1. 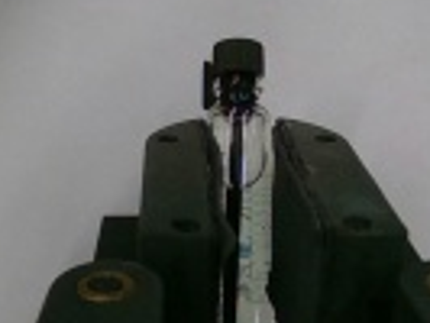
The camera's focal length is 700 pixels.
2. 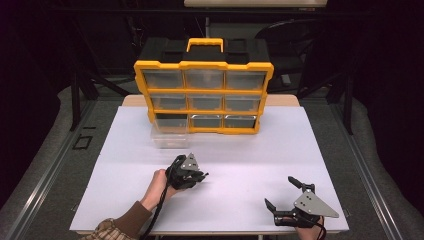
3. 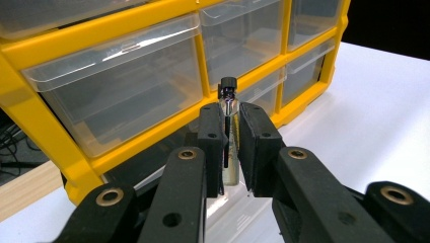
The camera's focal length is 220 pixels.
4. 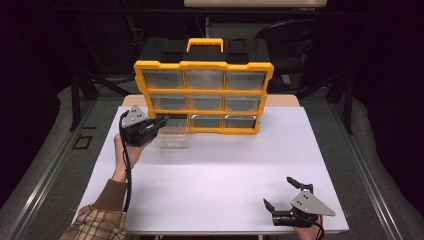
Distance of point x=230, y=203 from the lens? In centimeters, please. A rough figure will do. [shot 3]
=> Estimated at 26 cm.
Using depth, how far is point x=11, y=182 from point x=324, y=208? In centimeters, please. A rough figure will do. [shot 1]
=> About 8 cm apart.
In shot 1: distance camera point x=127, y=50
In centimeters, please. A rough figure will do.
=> Maybe 15 cm.
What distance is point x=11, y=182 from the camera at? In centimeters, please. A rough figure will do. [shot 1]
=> Looks like 14 cm.
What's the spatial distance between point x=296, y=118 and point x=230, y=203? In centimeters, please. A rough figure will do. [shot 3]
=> 18 cm or so.
